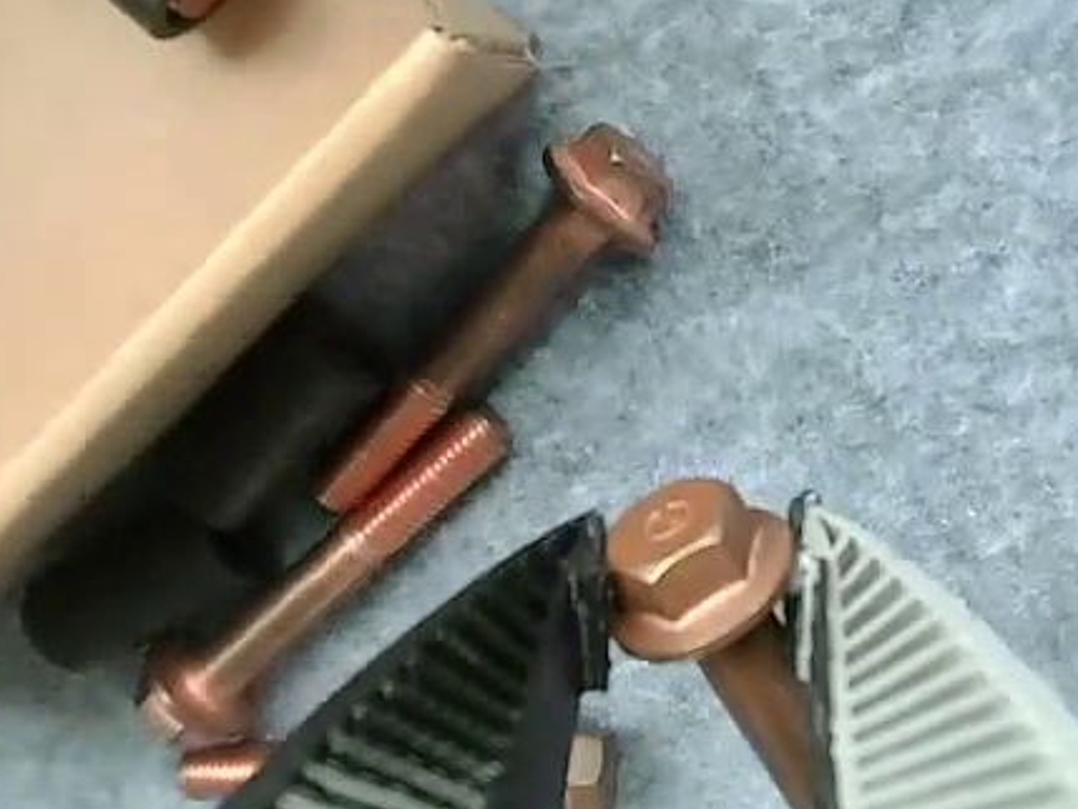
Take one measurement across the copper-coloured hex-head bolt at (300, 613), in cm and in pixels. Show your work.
Physical size ≈ 7.0 cm
Endpoints: (151, 727), (507, 456)
Size in pixels = √((507 − 151)² + (727 − 456)²) = 447 px
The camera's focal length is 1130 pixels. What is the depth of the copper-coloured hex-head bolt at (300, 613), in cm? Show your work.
Depth = focal length × physical size / size in pixels = 1130 × 7.0 / 447 = 17.7 cm
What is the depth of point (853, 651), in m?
0.10
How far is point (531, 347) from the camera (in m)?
0.18
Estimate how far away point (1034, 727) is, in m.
0.09
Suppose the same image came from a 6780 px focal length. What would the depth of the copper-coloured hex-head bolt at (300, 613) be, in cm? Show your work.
Depth = focal length × physical size / size in pixels = 6780 × 7.0 / 447 = 106.2 cm
